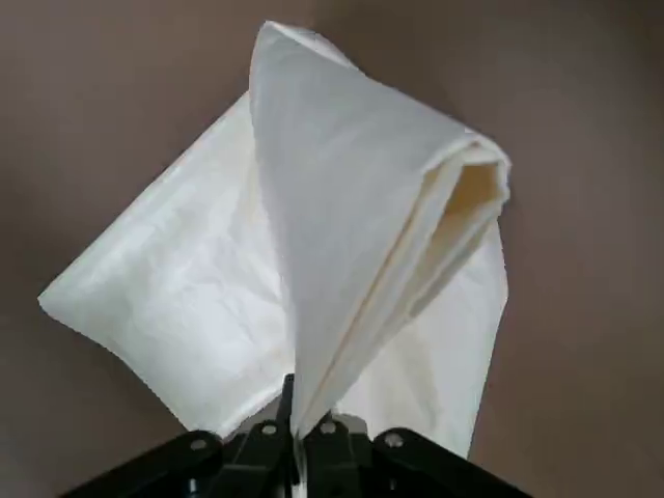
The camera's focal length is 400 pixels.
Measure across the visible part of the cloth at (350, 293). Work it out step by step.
Actual span ≈ 35.4 cm
Edges: (182, 155), (478, 398)
Span in pixels = √((478 − 182)² + (398 − 155)²) = 383 px
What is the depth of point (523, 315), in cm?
40.8
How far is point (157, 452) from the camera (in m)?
0.10
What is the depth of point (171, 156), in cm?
38.5
